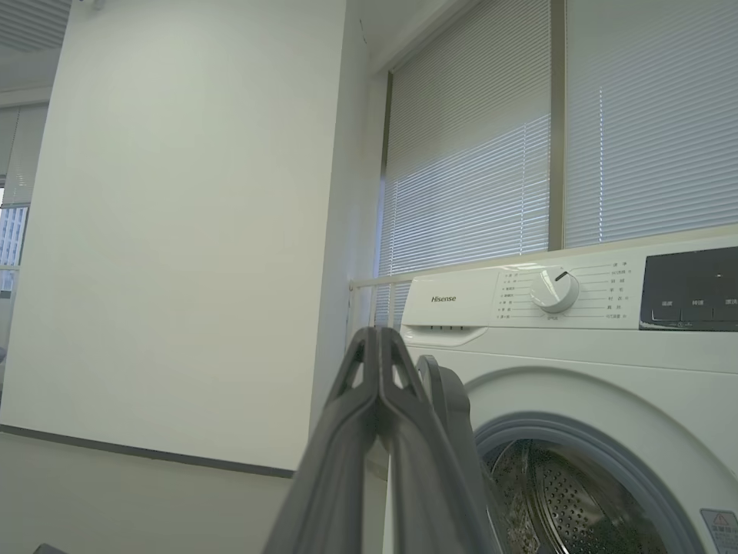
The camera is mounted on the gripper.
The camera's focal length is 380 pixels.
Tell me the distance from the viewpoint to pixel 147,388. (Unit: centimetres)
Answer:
157.7 centimetres.
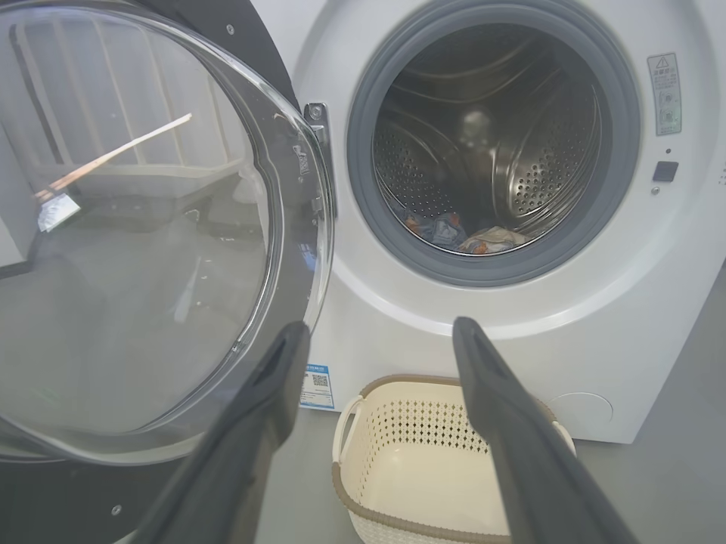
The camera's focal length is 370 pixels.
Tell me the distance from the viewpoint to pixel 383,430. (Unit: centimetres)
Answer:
57.6 centimetres.
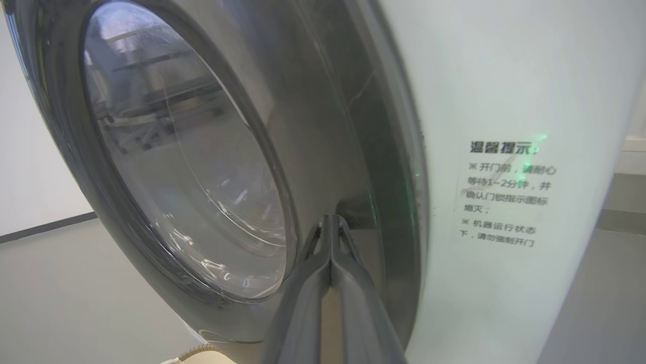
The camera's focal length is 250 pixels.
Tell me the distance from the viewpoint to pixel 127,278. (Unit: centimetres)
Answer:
78.2 centimetres.
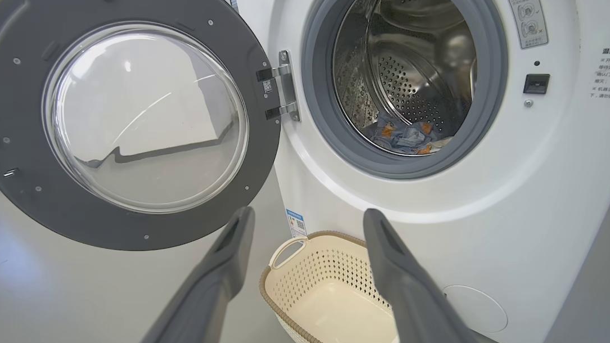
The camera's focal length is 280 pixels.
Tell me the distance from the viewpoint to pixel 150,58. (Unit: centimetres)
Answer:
37.1 centimetres.
